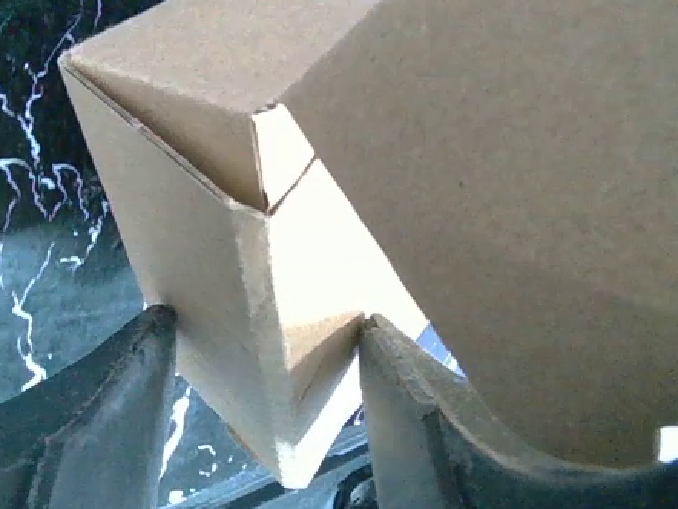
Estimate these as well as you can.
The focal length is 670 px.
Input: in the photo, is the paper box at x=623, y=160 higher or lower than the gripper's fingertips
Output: higher
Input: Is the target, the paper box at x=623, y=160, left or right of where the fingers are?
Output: right
